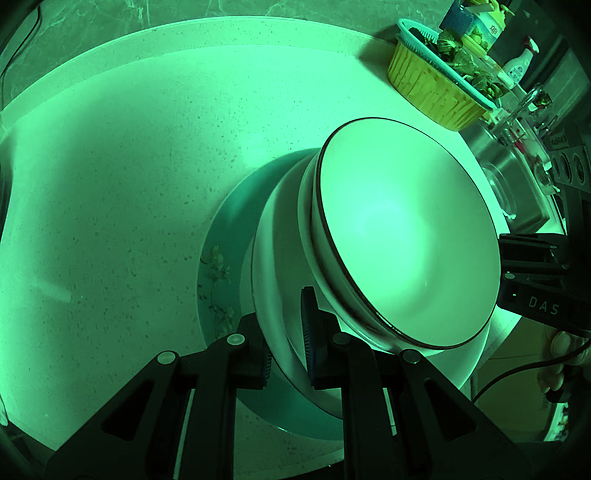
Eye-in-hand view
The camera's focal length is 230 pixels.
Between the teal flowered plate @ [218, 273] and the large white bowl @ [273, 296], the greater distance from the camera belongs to the teal flowered plate.
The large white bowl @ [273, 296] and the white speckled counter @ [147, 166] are one hundred eighty millimetres apart.
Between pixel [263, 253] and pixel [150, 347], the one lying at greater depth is pixel [150, 347].
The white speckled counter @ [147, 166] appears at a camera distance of one hundred seventy-eight millimetres.
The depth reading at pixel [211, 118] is two hundred thirteen millimetres.
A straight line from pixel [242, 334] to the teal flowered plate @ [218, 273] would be seventy-eight millimetres long.
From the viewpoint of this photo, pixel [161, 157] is one hundred eighty-four millimetres away.
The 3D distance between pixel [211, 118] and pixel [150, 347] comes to two hundred twenty-seven millimetres.
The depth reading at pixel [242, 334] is eighty millimetres.
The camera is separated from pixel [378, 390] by fifty-one millimetres.
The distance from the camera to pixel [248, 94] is two hundred forty-one millimetres.
